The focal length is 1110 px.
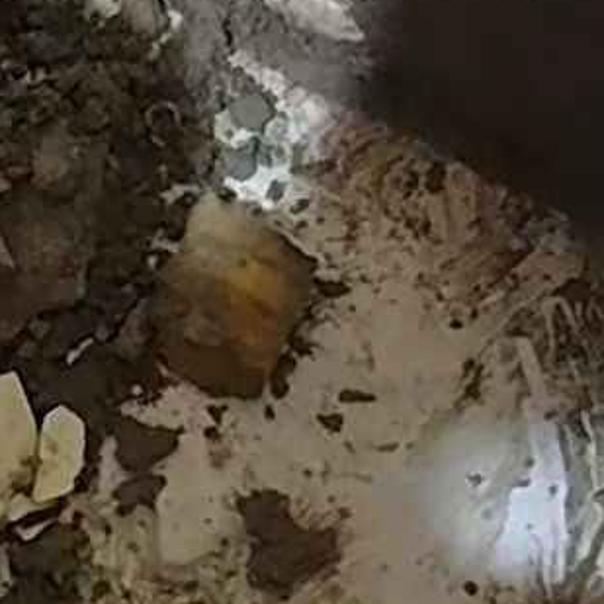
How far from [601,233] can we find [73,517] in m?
0.297

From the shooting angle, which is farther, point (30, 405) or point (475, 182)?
point (475, 182)

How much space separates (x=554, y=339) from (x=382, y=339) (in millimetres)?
85

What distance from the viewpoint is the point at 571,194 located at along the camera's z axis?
0.573 meters

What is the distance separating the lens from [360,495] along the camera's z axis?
1.723 feet

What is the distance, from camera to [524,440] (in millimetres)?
540

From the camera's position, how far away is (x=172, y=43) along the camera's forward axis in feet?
1.892

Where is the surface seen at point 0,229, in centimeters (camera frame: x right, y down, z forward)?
(-13.9, -3.3, 50.2)

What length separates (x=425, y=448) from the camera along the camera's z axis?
0.534 m

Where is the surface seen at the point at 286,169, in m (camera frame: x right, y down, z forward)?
(-0.008, -0.068, 0.565)

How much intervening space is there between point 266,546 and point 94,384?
11.1cm

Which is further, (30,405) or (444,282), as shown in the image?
(444,282)

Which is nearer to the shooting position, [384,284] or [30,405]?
[30,405]

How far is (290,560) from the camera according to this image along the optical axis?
514 mm

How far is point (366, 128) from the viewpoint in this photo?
1.896 ft

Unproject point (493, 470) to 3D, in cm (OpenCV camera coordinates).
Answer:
(9.1, 8.0, 53.5)

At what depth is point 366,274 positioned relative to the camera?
0.555 metres

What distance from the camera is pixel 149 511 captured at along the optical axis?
512 mm

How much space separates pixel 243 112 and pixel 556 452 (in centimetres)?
23.0

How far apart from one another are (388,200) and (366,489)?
0.482 ft

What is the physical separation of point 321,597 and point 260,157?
0.717ft
